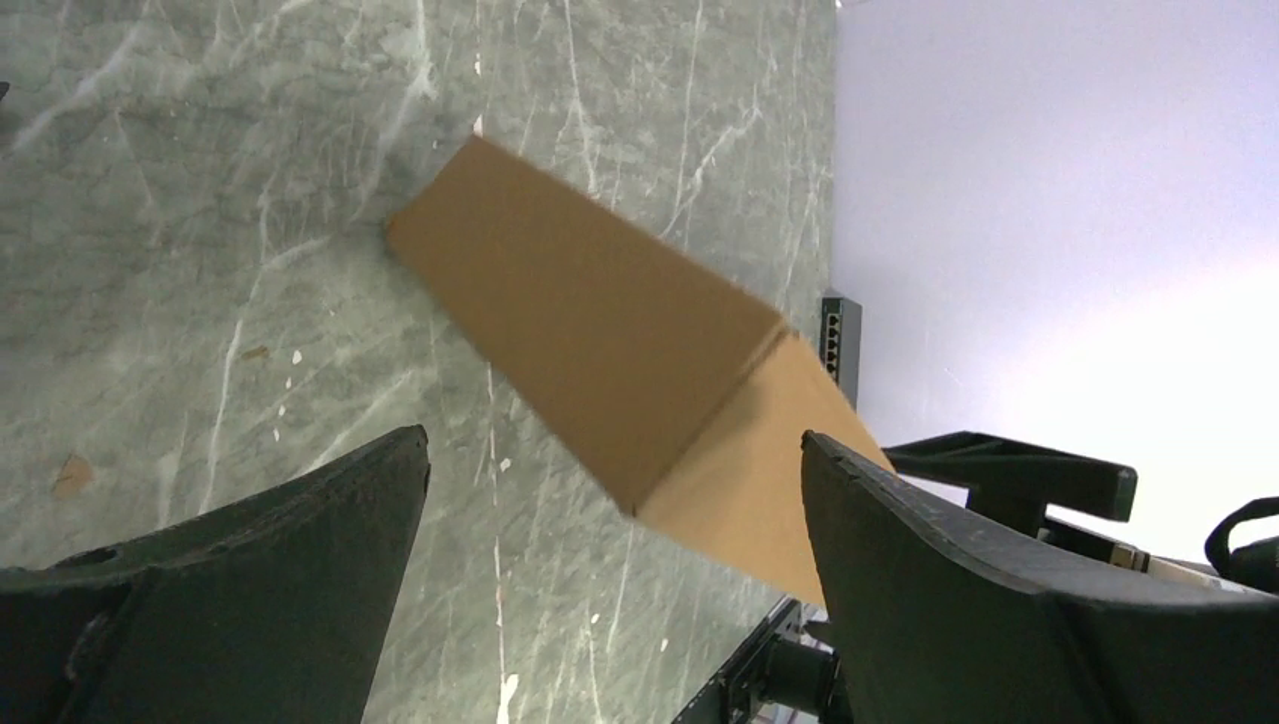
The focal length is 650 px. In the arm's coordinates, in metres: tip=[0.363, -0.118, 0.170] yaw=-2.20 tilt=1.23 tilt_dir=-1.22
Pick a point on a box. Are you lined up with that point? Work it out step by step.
Box: pixel (664, 370)
Where the gripper would land if lowered straight down: (253, 412)
Error right in the image ≈ 0.021 m
Error up in the image ≈ 0.018 m
Image right, in the arm's axes = (cos(yaw), sin(yaw)) = (cos(-2.20), sin(-2.20)) = (-0.589, -0.808)
Image up, in the arm's axes = (-sin(yaw), cos(yaw)) = (0.808, -0.589)
Move = error right × image right + error up × image up = 0.021 × (-0.589, -0.808) + 0.018 × (0.808, -0.589) = (0.002, -0.028) m
Goal = tip + move = (0.363, -0.118) + (0.002, -0.028) = (0.365, -0.146) m
Length of the move = √(0.002² + (-0.028)²) = 0.028 m
Lined up (within 0.02 m)? 0.028 ≥ 0.02, so no
